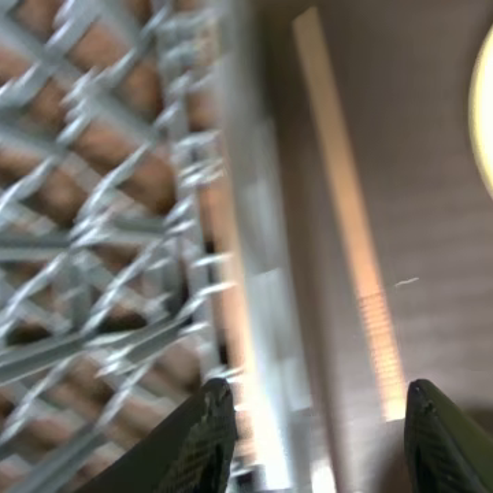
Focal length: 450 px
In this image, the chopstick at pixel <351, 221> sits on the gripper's right.
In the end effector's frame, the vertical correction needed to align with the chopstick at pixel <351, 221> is 2.7 centimetres down.
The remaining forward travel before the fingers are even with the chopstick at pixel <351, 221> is 16.6 centimetres.
